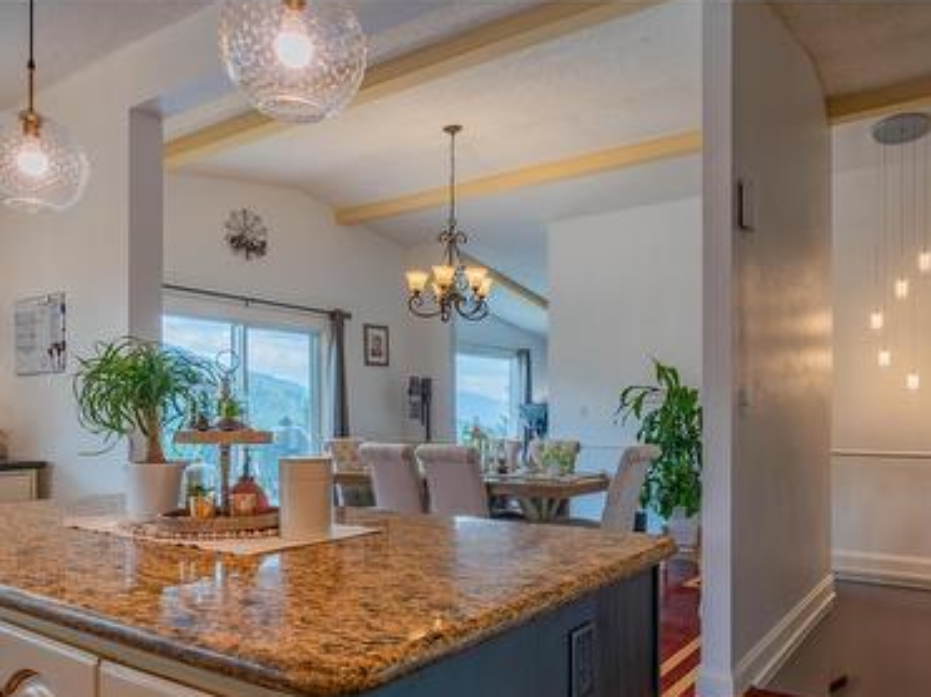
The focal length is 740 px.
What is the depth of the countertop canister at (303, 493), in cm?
140.6
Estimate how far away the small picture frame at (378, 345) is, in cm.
688.3
